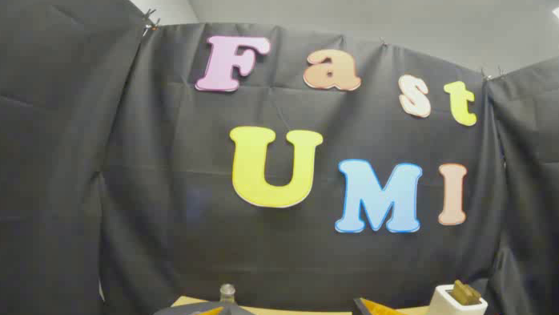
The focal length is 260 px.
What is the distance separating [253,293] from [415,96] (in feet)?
4.045

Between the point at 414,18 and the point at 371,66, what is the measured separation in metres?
1.418

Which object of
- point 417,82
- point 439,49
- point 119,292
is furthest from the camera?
point 439,49

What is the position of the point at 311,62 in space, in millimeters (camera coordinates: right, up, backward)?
(141, 497, -1090)

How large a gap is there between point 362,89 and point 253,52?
0.531m

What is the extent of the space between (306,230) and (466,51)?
2372 millimetres

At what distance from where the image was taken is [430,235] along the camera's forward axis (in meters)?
0.945

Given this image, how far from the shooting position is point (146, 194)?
937mm

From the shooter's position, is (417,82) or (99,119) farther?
(417,82)

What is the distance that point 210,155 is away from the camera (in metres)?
0.997

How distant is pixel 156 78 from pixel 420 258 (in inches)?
60.04

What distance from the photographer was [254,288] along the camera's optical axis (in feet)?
2.936

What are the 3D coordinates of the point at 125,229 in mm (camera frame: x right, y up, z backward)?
(-648, -318, -887)

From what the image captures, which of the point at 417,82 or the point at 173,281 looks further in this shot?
the point at 417,82

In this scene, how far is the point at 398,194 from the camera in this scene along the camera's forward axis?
981mm

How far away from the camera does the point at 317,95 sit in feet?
3.468

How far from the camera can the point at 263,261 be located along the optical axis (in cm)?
91.8

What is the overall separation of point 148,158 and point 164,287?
62.1 centimetres

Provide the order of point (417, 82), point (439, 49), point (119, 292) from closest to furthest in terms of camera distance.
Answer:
1. point (119, 292)
2. point (417, 82)
3. point (439, 49)

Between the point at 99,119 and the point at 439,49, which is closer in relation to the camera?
the point at 99,119

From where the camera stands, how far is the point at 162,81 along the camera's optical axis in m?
1.057

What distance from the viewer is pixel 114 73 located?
944mm

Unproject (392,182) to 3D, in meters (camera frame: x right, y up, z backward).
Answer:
(0.469, -0.109, -0.990)
